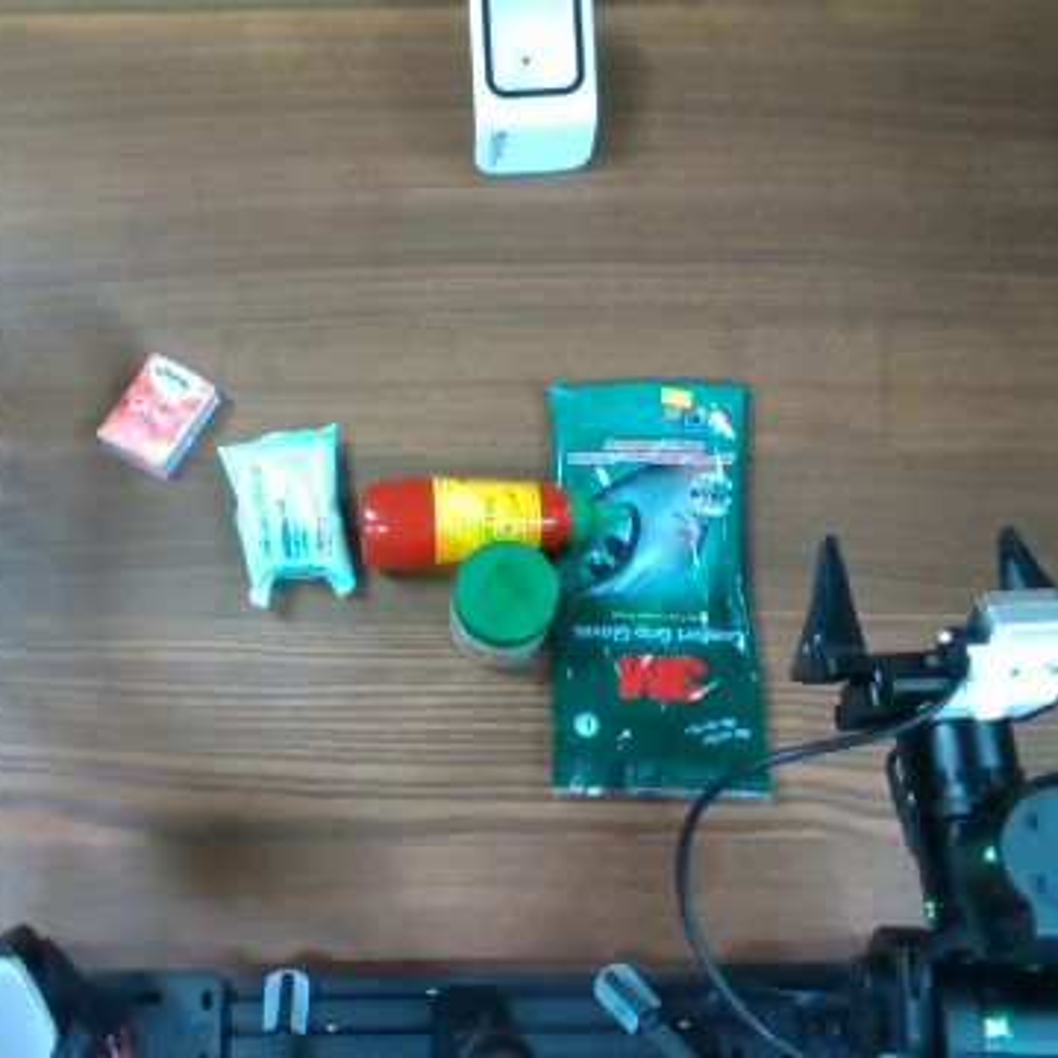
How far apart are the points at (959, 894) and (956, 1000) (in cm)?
5.0
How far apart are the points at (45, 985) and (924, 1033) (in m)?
0.439
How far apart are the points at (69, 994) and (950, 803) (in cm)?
46.3
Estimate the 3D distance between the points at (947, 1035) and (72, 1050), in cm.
45.2
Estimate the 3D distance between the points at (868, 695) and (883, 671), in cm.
1.4
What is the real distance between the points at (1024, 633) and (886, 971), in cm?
19.9
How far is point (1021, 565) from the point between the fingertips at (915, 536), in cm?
5.5
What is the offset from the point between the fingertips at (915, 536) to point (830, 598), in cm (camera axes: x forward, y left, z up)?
-3.6, 5.8, -3.2
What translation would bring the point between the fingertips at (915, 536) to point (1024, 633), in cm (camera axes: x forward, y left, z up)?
-0.2, -5.9, -5.3
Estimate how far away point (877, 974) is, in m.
0.701
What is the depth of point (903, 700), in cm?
67.7
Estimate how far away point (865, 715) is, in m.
0.706
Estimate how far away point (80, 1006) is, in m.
0.716
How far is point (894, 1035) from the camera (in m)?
0.650
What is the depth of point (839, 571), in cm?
71.6
